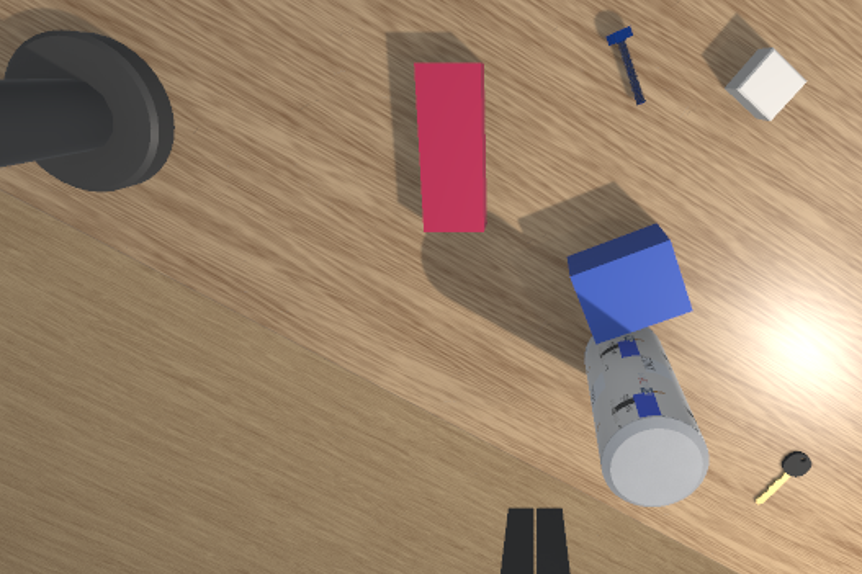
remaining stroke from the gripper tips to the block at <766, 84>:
23 cm
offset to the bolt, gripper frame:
right by 5 cm, then up by 12 cm, then forward by 25 cm
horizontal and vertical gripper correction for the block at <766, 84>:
right by 12 cm, then up by 11 cm
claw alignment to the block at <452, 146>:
left by 5 cm, then up by 7 cm
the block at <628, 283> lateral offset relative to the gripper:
right by 6 cm
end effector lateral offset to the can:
right by 5 cm
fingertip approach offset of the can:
13 cm
